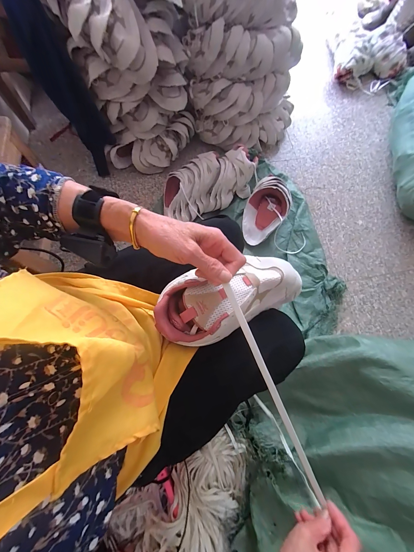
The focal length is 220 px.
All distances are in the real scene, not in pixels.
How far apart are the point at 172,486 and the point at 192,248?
0.643 meters

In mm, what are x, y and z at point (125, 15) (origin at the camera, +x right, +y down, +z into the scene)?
(-227, -729, 622)

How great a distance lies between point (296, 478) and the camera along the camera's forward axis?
20.54 inches

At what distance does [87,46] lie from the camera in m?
0.644

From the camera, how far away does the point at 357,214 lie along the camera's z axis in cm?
100.8

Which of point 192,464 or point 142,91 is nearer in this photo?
point 192,464

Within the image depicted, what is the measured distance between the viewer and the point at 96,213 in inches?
10.48

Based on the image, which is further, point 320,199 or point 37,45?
point 320,199

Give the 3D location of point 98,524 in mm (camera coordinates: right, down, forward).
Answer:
(-106, 243, 217)

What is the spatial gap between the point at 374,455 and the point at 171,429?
0.542 meters

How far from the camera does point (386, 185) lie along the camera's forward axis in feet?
3.524

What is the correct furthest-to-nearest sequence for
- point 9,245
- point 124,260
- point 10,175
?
point 124,260 → point 9,245 → point 10,175

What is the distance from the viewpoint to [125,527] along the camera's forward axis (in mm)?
572

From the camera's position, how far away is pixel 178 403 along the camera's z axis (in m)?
0.353

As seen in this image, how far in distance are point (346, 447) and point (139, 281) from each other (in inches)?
25.77

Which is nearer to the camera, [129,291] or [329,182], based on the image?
[129,291]

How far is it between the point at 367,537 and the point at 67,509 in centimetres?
71.1

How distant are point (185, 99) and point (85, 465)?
1008mm

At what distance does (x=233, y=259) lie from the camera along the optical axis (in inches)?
10.81

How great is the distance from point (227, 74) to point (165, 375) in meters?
1.020

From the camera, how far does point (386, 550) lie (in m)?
0.495

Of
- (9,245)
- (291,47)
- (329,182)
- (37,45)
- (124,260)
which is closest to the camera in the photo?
(9,245)

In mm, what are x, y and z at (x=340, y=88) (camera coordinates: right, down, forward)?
(791, -1112, 1322)
